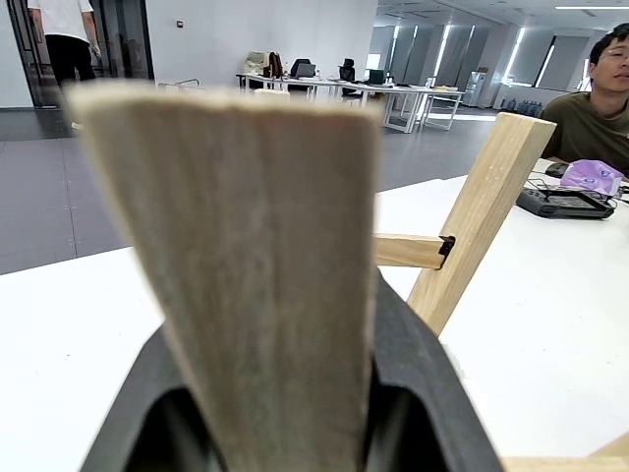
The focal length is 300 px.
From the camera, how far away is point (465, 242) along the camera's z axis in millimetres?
187

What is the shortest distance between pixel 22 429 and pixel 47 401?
0.90 inches

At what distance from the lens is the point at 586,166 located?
78.5cm

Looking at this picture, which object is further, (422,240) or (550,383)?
(550,383)

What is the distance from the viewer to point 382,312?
6.7cm

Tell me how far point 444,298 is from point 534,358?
0.181 meters

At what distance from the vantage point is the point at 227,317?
5.3 cm

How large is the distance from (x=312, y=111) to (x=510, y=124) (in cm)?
17.2

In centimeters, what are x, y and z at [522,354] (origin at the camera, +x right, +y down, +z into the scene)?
(21.3, 10.7, 30.2)

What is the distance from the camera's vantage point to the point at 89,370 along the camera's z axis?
25.6 cm

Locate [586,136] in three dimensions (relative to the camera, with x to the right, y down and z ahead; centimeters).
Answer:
(98.4, -40.3, 106.0)

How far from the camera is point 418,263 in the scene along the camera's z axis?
0.196m

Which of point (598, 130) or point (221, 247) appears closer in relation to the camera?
point (221, 247)

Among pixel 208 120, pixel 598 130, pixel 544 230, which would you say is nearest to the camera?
pixel 208 120

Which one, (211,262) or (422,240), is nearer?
(211,262)

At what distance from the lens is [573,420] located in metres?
0.247

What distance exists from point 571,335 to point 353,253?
1.336ft

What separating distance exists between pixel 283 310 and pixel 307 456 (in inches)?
1.31

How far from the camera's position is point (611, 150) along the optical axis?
3.362 ft

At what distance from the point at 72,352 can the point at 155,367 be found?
286 mm

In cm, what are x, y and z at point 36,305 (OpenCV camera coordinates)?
(-28.7, 5.9, 30.9)

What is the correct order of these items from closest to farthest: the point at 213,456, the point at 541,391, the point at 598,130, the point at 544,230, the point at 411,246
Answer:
the point at 213,456 → the point at 411,246 → the point at 541,391 → the point at 544,230 → the point at 598,130

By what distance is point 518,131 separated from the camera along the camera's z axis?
6.34 inches
